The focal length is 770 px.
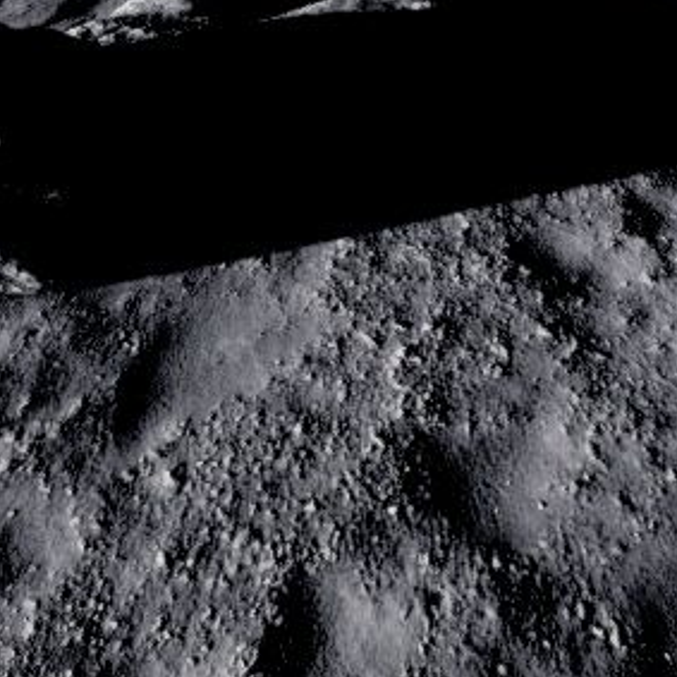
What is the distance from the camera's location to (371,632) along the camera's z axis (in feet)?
14.1

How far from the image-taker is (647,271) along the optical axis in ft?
18.4

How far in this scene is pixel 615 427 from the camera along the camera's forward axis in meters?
4.72

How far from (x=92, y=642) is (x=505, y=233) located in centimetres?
402

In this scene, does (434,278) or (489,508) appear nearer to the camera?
(489,508)

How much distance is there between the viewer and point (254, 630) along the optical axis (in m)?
4.51

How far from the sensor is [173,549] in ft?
16.5

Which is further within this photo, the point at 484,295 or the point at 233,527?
the point at 484,295

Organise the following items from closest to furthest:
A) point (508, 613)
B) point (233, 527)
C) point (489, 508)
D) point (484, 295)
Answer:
point (508, 613) → point (489, 508) → point (233, 527) → point (484, 295)

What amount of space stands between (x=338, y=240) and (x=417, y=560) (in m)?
3.16

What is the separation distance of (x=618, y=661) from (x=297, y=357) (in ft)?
9.96

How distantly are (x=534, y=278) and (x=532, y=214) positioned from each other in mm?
869

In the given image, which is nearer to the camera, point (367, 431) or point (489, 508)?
point (489, 508)

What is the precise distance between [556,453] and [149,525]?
253 cm

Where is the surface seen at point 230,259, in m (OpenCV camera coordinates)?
(-0.87, -0.73, 6.95)

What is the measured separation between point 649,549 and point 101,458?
360cm

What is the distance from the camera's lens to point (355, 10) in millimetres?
9780

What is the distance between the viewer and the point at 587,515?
14.3ft

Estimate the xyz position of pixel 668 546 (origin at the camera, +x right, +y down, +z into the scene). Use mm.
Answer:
(1832, 1140, 4110)

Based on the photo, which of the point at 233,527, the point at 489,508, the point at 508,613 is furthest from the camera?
the point at 233,527

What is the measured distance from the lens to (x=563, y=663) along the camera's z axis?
153 inches

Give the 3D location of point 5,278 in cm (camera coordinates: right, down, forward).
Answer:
(-264, -56, 698)

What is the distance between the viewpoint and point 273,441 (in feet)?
17.7
